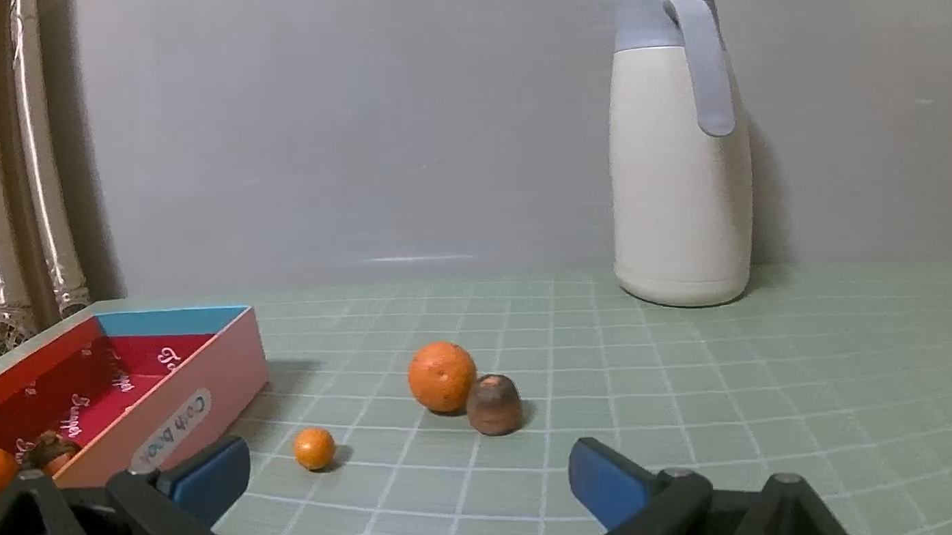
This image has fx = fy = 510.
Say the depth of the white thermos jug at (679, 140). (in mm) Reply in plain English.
In this image, the depth of the white thermos jug at (679, 140) is roughly 330 mm.

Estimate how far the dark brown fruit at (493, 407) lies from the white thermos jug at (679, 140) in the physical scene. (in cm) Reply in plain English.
The white thermos jug at (679, 140) and the dark brown fruit at (493, 407) are 25.2 cm apart.

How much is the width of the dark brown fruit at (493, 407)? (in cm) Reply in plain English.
The real width of the dark brown fruit at (493, 407) is roughly 2.9 cm.

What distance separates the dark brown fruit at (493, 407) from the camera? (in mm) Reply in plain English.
The estimated depth of the dark brown fruit at (493, 407) from the camera is 262 mm.

